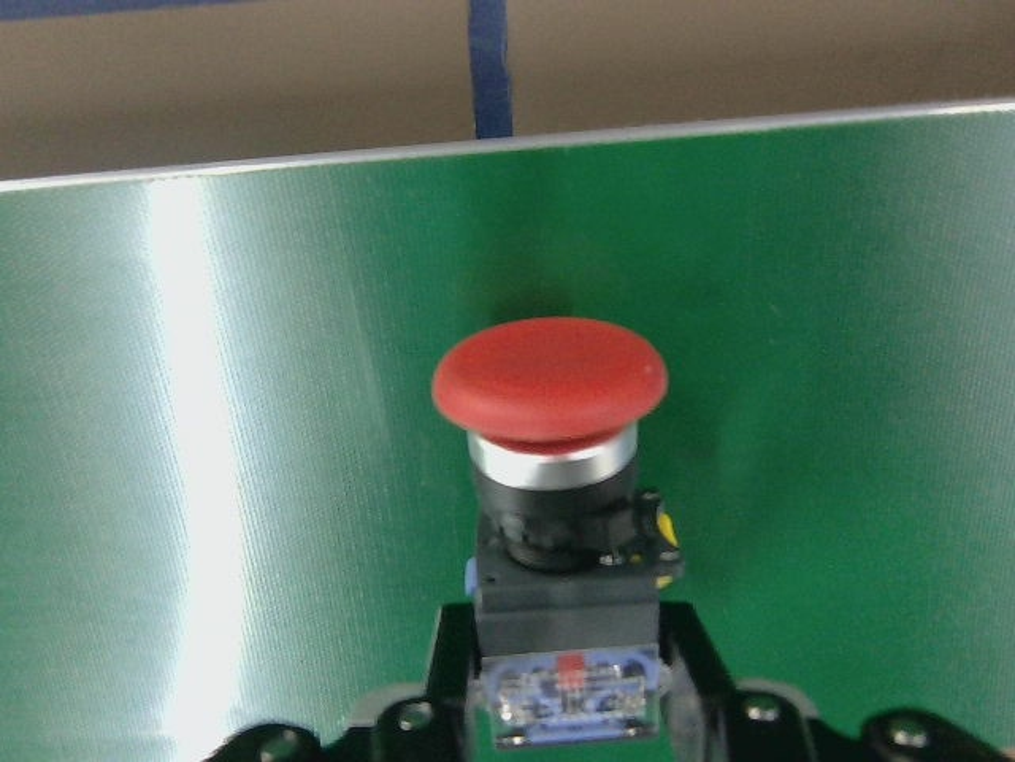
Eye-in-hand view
Based on the photo, the length of the red-capped button is estimated at 1.5 inches.
